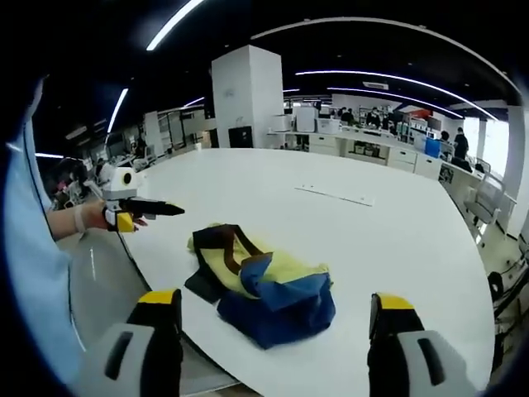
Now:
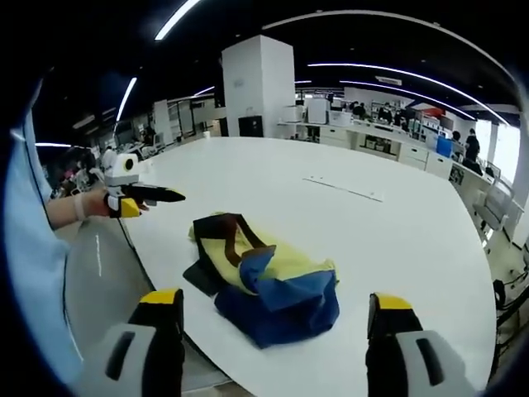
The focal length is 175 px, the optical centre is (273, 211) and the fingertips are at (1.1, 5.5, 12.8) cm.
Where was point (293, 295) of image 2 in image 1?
[291, 296]
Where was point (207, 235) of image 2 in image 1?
[206, 245]
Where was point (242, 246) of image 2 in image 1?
[240, 254]
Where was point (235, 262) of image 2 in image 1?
[235, 270]
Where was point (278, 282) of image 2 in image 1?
[277, 285]
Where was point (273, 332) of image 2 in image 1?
[274, 332]
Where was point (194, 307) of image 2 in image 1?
[197, 313]
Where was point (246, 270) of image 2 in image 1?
[247, 275]
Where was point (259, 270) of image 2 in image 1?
[258, 274]
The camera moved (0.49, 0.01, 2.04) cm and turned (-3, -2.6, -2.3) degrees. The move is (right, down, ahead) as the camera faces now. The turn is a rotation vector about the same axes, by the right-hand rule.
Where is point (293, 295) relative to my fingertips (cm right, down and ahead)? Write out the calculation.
Match in image 1: (291, 296)
Lens distortion: small
With the camera's turn undone = (291, 296) rotated by (3, 2.6, 2.3) degrees = (295, 286)
Parallax in y = 286 - 295 = -9 px, too small to triangulate
Depth by eye ≈ 17.3 cm
Right of the camera ≈ 2.1 cm
Down from the camera ≈ 9.1 cm
From the fingertips = (right, down, depth) - fingertips = (2.1, 9.1, 17.3) - (1.1, 5.5, 12.8) = (1.0, 3.6, 4.5) cm
Is that point where the fingertips would close? no
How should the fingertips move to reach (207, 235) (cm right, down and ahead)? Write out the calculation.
Match in image 1: (206, 245)
Lens distortion: small
With the camera's turn undone = (206, 245) rotated by (3, 2.6, 2.3) degrees = (214, 233)
Parallax in x = 214 - 207 = 7 px, too small to triangulate
Depth by eye ≈ 30.4 cm
Right of the camera ≈ -12.1 cm
Down from the camera ≈ 4.4 cm
From the fingertips = (right, down, depth) - fingertips = (-12.1, 4.4, 30.4) - (1.1, 5.5, 12.8) = (-13.2, -1.1, 17.6) cm
Is that point where the fingertips would close? no
